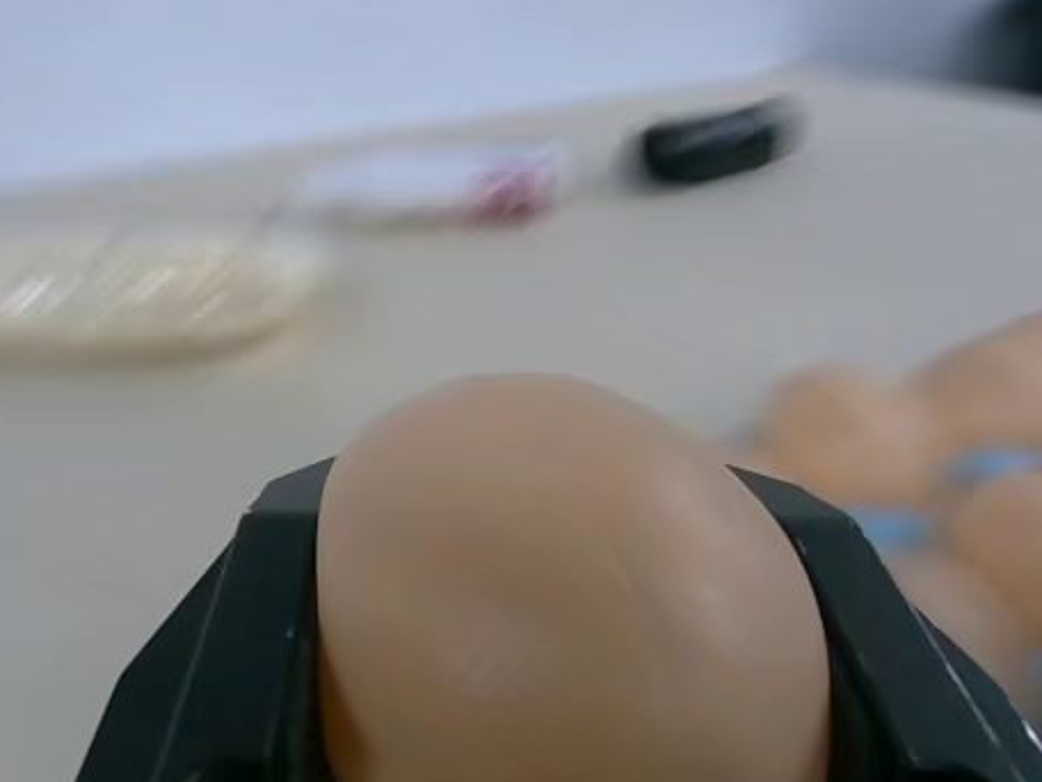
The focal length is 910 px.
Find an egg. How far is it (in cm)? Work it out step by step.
Position in the image: (576, 650)
Edges: (321, 668), (826, 668)
Apparent span = 826 - 321 = 505 px
Physical span ~ 3.6 cm
Distance from the camera = focal length * physical span / apparent span = 910 * 3.6 / 505 = 6.5 cm
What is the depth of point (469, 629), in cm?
6.1
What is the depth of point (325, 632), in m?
0.067
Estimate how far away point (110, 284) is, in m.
0.371
